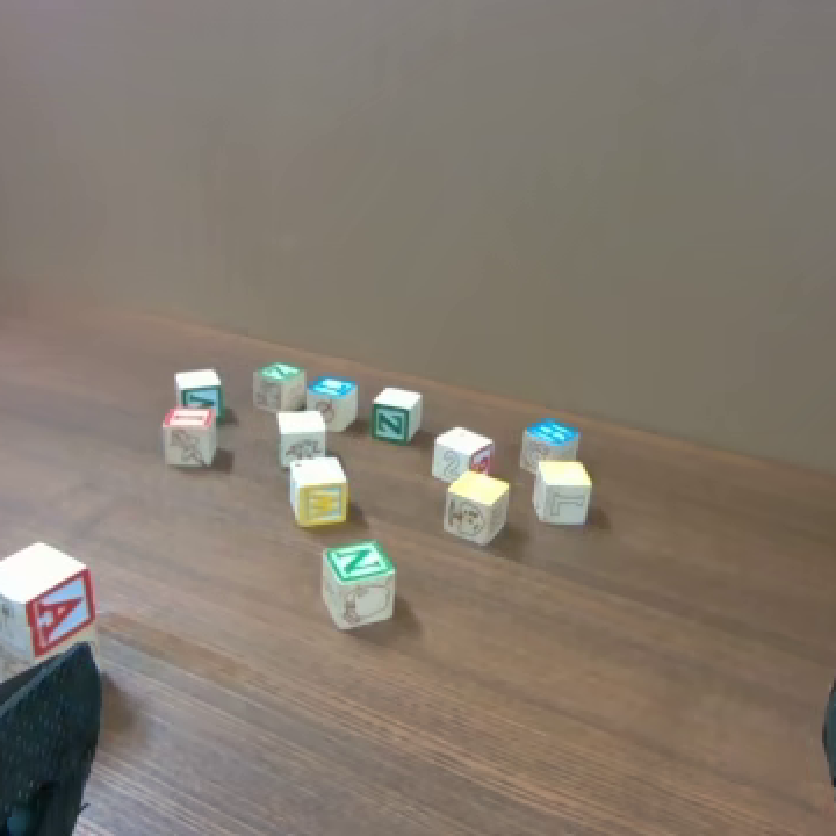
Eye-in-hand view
1. Nudge the pale block at column 463, row 449 a little leftward in the picture: are the pale cube at column 319, row 479 and the pale block at column 463, row 449 then further apart or closer together?
Closer together
2. If a push sent the pale block at column 463, row 449 sliding away from the pale cube at column 319, row 479, which direction would it head from the camera's viewpoint, right or left?
Right
